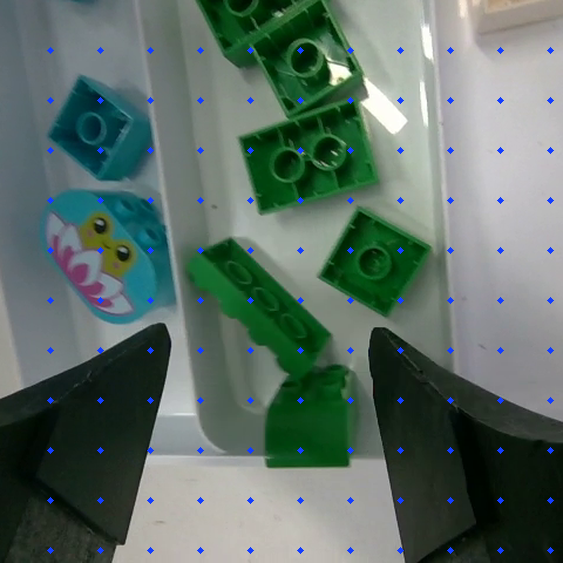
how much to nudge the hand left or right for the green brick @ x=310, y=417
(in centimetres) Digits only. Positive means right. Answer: 1.5
